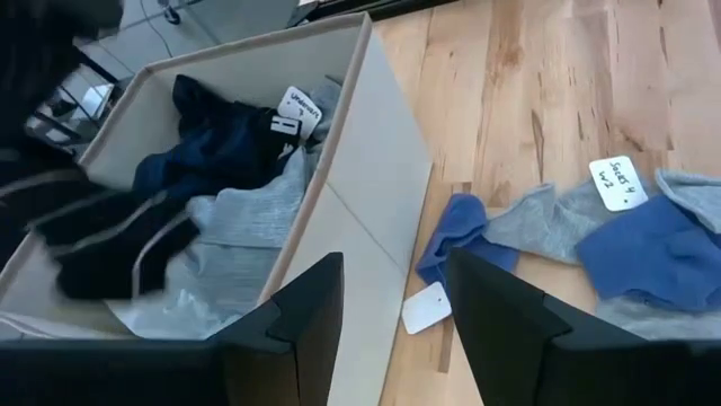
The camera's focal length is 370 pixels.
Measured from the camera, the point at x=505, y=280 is 3 inches away.
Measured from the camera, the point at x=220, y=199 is 13 inches away.
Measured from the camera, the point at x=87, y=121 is 105 inches away.
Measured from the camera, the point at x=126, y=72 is 116 inches away.
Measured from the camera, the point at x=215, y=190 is 13 inches away.
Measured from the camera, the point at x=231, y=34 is 105 inches away.
